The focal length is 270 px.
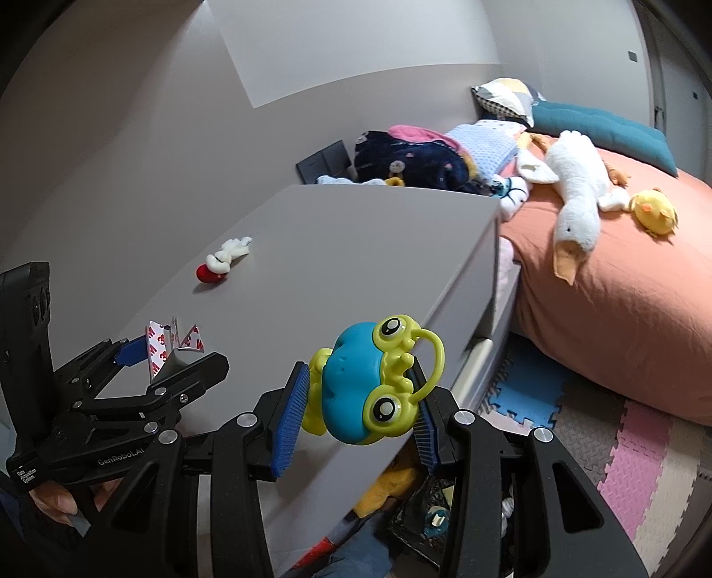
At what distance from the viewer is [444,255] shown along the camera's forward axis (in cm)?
27.4

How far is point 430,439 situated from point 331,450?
0.423 feet

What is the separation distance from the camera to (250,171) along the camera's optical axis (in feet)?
1.76

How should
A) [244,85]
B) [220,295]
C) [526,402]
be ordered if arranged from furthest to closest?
1. [526,402]
2. [244,85]
3. [220,295]

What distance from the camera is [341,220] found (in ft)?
1.29

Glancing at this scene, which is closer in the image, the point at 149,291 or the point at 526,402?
the point at 149,291

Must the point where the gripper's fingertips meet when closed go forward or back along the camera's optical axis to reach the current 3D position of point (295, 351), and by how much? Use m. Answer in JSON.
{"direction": "forward", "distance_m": 0.116}

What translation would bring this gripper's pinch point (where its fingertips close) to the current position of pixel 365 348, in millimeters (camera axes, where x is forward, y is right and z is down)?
(-25, 2, -17)

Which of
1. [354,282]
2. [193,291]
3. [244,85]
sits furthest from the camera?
[244,85]

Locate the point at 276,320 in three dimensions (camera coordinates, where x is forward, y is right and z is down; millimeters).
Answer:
(282, -85, 23)

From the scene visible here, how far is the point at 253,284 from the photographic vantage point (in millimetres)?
346

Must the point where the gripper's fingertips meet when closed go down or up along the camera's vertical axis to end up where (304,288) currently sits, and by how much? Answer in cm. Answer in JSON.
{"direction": "up", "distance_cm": 4.8}

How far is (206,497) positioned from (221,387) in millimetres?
114

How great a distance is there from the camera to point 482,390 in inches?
28.70

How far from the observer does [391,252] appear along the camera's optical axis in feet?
1.00

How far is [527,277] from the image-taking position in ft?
2.12

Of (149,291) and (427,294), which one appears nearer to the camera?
(427,294)

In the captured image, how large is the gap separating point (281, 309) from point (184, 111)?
47.2 centimetres

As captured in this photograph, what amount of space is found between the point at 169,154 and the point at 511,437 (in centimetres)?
61.6

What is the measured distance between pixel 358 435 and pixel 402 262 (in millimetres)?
221

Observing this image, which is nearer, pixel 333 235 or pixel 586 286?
pixel 333 235

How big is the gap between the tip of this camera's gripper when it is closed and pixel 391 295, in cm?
13.9

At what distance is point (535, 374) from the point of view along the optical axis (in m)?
0.81

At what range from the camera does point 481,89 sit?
118.0cm

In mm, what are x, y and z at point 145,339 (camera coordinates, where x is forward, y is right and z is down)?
(166, -166, 32)

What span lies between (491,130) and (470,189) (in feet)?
1.94

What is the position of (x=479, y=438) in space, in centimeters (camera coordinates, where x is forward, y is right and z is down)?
(6.4, 3.5, 3.9)
